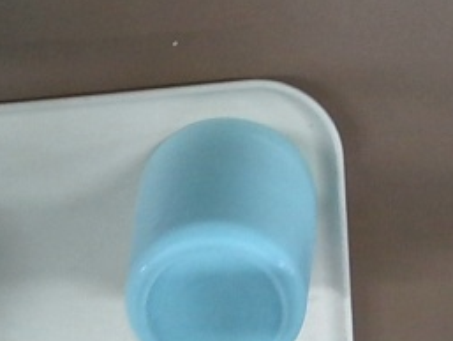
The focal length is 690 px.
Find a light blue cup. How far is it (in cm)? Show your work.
Pixel: (217, 257)
Endpoints: (134, 237), (312, 261)
Size in pixels = √((312 - 134)² + (261 - 237)²) = 180 px
Actual size ≈ 5.8 cm
Depth = focal length × actual size / size in pixels = 690 × 5.8 / 180 = 22.2 cm
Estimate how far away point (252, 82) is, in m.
0.273
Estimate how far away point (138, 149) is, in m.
0.284
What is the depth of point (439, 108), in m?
0.280
